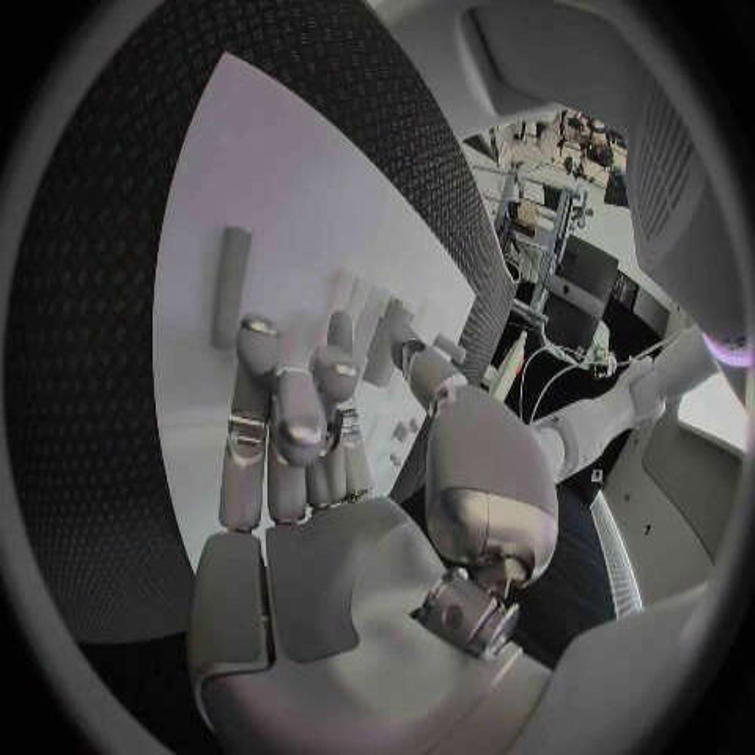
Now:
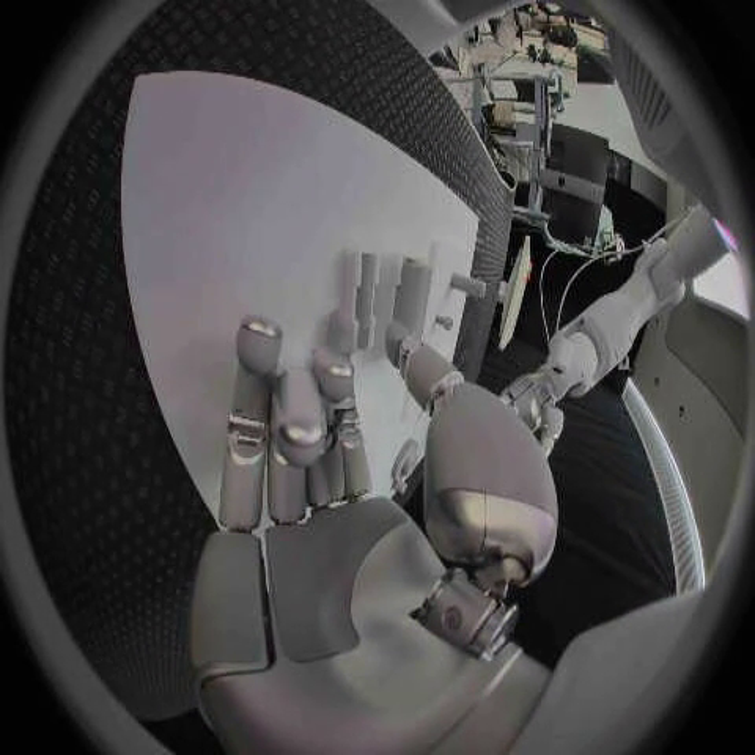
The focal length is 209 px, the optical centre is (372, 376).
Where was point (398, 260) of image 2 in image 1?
[386, 297]
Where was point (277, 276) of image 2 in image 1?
[279, 263]
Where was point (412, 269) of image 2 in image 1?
[398, 310]
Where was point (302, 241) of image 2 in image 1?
[308, 245]
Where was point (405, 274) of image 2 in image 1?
[390, 311]
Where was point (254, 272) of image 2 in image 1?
[261, 251]
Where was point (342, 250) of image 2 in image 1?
[339, 268]
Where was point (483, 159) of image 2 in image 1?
[490, 241]
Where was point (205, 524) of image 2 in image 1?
[150, 454]
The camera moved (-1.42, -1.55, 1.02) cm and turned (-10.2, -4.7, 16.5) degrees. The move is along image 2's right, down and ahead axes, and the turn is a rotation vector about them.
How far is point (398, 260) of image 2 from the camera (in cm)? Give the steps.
Match in image 1: (386, 297)
Lens distortion: too large to triangulate
Depth ≈ 16.6 cm
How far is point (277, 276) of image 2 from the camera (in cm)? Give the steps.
Match in image 1: (279, 263)
Lens distortion: too large to triangulate
Depth ≈ 9.7 cm
